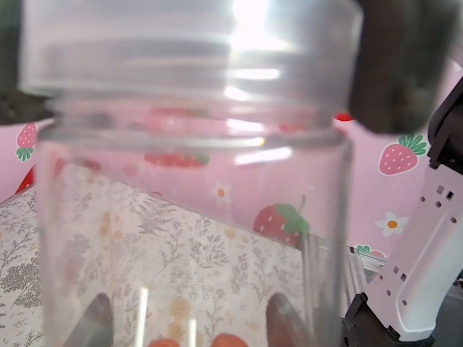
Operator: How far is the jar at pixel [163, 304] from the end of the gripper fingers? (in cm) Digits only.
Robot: 2.6
